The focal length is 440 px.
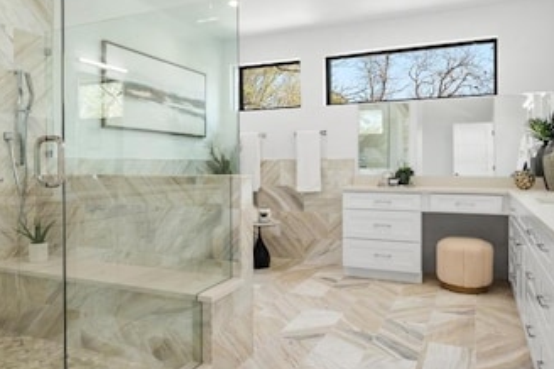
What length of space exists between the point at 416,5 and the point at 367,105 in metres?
1.05

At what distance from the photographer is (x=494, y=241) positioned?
4064 millimetres

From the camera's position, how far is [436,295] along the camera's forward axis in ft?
11.6

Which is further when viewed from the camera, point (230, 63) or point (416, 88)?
point (416, 88)

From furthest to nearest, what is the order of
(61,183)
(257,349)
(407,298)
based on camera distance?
(407,298), (257,349), (61,183)

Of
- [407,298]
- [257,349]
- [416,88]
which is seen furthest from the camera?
[416,88]

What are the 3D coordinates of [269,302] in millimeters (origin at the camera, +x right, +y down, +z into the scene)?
(-50, 886, 3424)

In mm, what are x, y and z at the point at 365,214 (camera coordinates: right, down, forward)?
(812, 258, 4012)

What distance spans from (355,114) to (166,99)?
277 cm

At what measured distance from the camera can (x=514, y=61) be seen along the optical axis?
3971 mm

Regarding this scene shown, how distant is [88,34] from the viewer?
6.22 ft

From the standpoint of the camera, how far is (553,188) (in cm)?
353

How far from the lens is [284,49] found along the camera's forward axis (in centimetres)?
494

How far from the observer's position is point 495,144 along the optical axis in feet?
13.2

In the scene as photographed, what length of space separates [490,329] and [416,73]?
2600 millimetres

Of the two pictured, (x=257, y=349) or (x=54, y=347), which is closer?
(x=54, y=347)

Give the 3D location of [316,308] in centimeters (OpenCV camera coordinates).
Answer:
(30, 89, 325)

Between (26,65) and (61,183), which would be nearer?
(61,183)

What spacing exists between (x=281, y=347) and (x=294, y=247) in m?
2.28

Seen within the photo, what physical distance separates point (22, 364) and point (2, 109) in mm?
1436

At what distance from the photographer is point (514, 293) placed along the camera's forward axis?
11.2ft

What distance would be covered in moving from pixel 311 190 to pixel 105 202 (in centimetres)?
292

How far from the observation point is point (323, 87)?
4.76 metres
